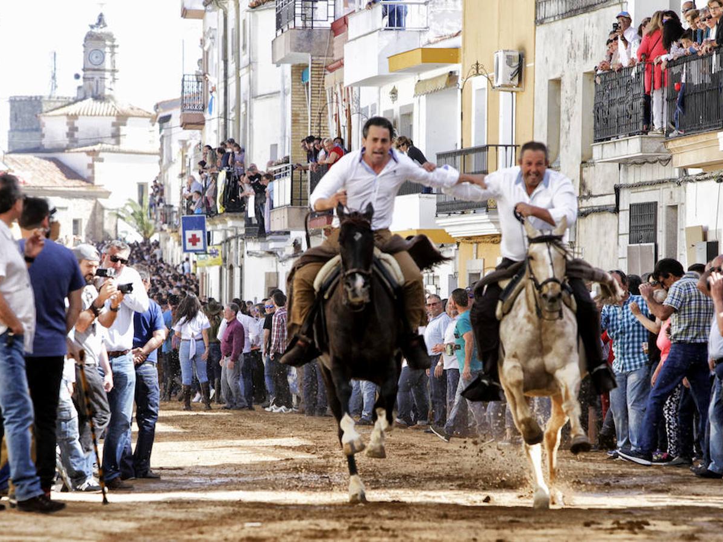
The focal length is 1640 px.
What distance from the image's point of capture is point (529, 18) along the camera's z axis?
32.8 meters

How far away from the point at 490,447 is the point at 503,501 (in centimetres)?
564

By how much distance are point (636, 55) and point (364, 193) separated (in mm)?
13408

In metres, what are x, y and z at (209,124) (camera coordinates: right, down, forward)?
(-6.64, -6.40, 71.75)

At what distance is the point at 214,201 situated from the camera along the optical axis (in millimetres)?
58656

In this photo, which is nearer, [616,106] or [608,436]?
[608,436]

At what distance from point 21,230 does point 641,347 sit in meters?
8.36

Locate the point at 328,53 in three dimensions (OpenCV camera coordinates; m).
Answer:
(-0.94, -6.23, 47.12)

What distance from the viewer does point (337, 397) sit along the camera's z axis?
13.7m

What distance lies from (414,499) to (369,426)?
34.6ft

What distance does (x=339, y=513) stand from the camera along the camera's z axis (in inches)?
484

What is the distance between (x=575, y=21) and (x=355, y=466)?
18644mm

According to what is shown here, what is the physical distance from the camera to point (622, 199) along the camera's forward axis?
28844mm

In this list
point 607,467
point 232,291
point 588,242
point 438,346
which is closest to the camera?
point 607,467

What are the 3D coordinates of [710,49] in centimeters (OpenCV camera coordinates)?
(490, -311, 2305)

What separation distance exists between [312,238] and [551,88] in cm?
1589

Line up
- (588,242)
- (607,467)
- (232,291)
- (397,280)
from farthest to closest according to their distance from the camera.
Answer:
(232,291) > (588,242) > (607,467) > (397,280)

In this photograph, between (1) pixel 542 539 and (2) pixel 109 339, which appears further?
(2) pixel 109 339

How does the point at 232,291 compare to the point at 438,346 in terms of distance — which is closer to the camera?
the point at 438,346

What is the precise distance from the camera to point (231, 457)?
19875mm

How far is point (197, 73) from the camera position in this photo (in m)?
72.2

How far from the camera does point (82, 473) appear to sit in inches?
581

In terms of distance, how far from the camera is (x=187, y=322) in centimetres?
3148
